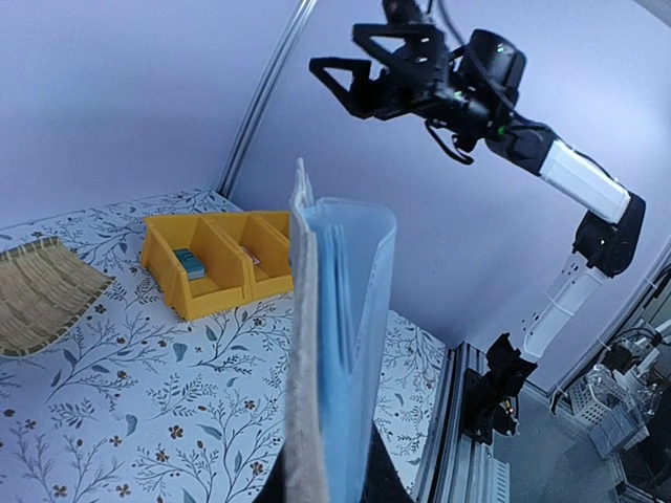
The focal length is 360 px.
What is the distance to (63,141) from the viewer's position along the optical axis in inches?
17.53

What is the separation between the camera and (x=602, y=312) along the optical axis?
65.9cm

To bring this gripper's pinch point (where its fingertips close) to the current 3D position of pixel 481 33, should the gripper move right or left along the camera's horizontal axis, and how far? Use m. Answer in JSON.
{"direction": "right", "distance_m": 0.165}

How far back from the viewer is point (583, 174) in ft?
1.203

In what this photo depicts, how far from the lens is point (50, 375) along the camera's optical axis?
11.37 inches

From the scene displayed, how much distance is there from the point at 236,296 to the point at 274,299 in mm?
110

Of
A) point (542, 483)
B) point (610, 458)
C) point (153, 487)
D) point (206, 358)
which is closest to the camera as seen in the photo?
point (153, 487)

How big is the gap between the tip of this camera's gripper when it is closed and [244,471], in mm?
311

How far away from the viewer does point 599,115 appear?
1.890 feet

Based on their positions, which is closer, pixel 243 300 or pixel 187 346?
pixel 187 346

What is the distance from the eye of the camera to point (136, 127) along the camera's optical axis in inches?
22.58

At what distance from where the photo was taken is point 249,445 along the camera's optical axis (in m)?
0.354

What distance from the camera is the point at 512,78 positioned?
13.19 inches

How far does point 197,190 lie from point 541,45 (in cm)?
87.5

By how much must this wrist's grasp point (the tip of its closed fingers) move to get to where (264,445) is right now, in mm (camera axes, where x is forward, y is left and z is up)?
(270, 78, -178)

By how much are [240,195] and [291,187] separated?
0.534 feet

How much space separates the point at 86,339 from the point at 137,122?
0.408m

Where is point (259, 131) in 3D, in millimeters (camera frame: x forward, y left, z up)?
(878, 187, 296)

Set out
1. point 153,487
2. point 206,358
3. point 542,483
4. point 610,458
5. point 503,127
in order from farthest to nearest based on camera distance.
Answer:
1. point 610,458
2. point 542,483
3. point 206,358
4. point 503,127
5. point 153,487

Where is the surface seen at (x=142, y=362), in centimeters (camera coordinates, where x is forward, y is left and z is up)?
(37.8, 23.1, -14.1)

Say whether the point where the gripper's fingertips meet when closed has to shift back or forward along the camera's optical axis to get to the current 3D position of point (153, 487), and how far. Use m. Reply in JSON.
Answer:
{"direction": "forward", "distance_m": 0.164}

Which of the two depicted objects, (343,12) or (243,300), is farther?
(343,12)

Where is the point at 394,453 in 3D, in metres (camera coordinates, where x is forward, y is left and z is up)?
(0.069, -0.014, -0.046)

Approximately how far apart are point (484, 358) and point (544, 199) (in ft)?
1.304

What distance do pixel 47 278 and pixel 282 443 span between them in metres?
0.476

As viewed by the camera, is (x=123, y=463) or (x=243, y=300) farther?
(x=243, y=300)

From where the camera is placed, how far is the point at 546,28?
1.870 feet
